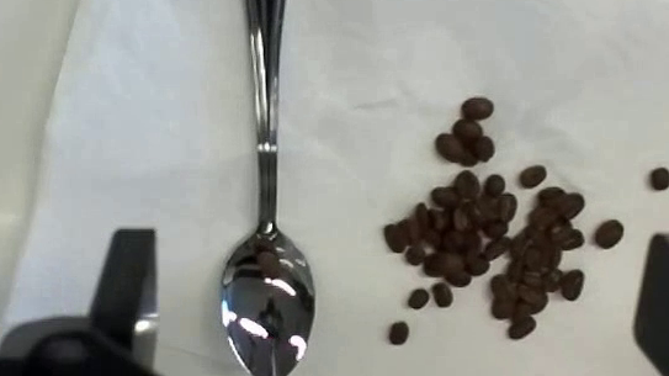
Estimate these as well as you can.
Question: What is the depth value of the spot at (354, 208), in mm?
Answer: Approximately 335 mm.

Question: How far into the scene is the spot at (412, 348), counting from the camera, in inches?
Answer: The depth is 14 in.

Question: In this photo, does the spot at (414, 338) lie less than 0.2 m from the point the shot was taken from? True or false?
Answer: false

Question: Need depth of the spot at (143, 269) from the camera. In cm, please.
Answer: Depth: 14 cm.

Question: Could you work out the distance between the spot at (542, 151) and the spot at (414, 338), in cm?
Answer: Close to 9 cm.

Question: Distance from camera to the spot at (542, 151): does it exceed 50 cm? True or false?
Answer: false

